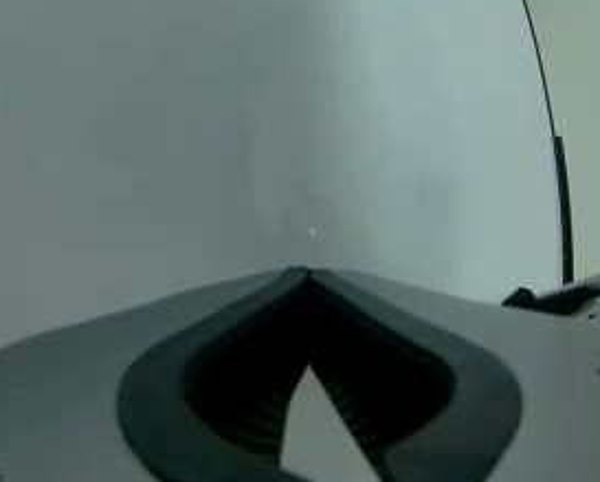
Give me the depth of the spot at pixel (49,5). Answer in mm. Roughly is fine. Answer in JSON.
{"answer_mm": 94}
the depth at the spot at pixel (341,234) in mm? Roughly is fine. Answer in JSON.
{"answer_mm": 208}
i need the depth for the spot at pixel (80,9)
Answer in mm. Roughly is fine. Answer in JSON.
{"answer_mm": 102}
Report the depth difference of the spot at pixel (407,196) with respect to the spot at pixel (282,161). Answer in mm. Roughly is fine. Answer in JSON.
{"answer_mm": 71}
